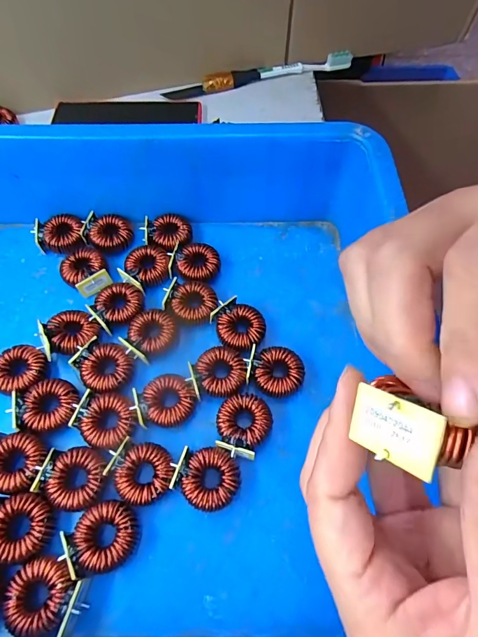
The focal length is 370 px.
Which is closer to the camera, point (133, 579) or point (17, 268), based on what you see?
point (133, 579)

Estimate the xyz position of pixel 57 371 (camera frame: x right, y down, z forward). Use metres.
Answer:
(-0.137, 0.040, 0.277)

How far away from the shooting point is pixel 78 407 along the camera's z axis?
244 mm

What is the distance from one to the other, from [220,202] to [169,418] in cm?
18.6

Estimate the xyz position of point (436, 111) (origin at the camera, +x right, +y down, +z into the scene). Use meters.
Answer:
(0.347, -0.365, 0.647)

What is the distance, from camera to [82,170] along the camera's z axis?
0.958 ft

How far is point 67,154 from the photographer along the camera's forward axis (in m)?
0.280

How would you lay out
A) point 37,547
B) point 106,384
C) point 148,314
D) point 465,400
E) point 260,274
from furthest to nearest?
point 260,274, point 148,314, point 106,384, point 37,547, point 465,400

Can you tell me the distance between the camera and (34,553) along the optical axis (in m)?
0.209

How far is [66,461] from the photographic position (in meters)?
0.230

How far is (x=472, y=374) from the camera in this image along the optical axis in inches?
3.80

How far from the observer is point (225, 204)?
1.061 ft

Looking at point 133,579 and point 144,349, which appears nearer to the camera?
point 133,579

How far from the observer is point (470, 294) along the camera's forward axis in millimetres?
99

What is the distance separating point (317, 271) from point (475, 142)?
24.35 inches

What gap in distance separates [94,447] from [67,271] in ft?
0.470

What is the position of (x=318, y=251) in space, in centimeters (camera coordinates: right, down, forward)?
(7.1, -6.0, 32.6)

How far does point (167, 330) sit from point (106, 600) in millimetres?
166

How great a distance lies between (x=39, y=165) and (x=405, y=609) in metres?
0.342

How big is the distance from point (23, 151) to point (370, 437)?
12.13 inches

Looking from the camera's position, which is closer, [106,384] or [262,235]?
[106,384]

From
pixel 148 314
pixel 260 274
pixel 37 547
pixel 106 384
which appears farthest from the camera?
pixel 260 274

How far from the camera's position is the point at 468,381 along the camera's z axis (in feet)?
0.318
